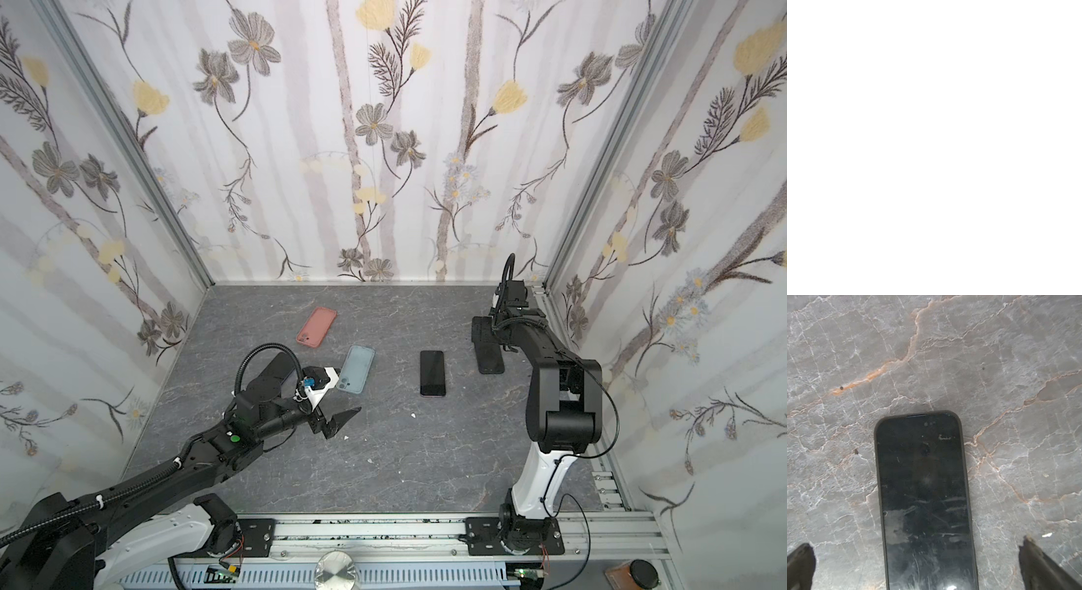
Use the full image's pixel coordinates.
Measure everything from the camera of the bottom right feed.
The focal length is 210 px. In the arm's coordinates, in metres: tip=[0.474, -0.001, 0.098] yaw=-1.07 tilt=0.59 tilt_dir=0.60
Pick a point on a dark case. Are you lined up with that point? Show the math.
Dark case: at (925, 513)
Going straight down, the gripper lands at: (919, 514)
Gap right in the picture: about 0.005 m
Gap up in the picture: about 0.001 m
Picture right, in the arm's axes = (cos(yaw), sin(yaw)) = (cos(-1.07), sin(-1.07)) = (0.480, -0.877)
Picture up, in the arm's axes = (-sin(yaw), cos(yaw)) = (0.877, 0.480)
Move = gap right * picture right + gap up * picture up = 0.005 * (0.480, -0.877) + 0.001 * (0.877, 0.480) = (0.003, -0.004) m
Goal = tip + move = (0.474, -0.001) + (0.003, -0.004) = (0.477, -0.005) m
Length of the move = sqrt(0.003^2 + (-0.004)^2) = 0.005 m
Lined up (within 0.02 m)? 0.005 < 0.02, so yes
